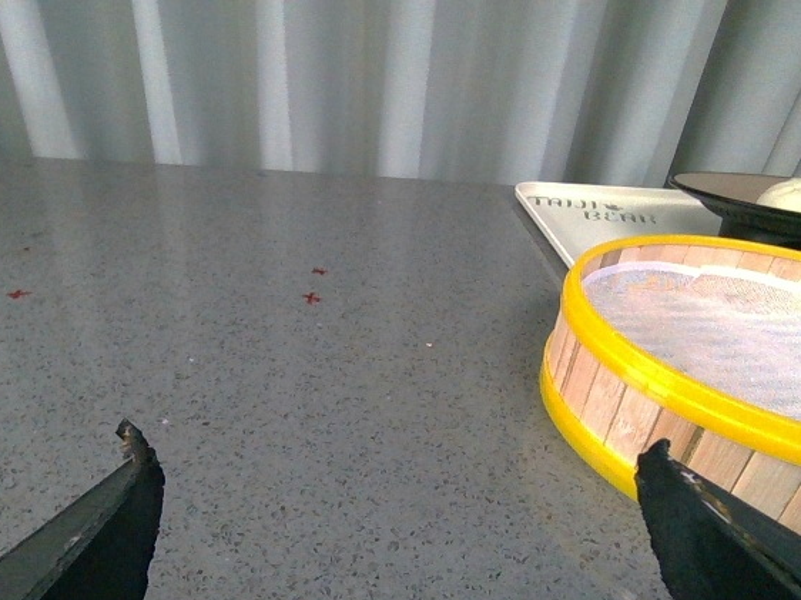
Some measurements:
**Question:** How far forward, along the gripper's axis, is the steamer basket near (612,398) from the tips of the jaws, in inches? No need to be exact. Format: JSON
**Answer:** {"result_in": 5}

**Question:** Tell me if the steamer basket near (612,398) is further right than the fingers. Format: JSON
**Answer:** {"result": true}

